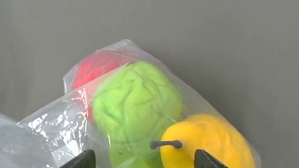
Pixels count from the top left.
The depth of the green fruit located at 135,102 is 17.6 cm.
To be in line with the green fruit located at 135,102, the fingertips should slide 0.7 cm left.
